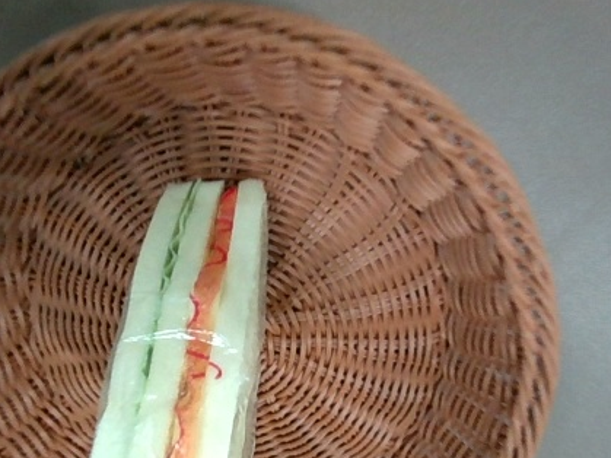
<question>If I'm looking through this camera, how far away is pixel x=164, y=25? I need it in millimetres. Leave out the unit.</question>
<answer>222</answer>
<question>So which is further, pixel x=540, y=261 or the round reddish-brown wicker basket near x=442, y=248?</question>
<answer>round reddish-brown wicker basket near x=442, y=248</answer>
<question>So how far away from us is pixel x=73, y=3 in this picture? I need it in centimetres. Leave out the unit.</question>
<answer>27.2</answer>
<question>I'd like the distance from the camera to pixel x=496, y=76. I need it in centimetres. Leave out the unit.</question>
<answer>26.3</answer>
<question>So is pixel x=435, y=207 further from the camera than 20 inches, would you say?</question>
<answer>no</answer>
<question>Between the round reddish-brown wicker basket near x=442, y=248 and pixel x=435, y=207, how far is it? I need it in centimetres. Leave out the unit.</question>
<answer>2.3</answer>
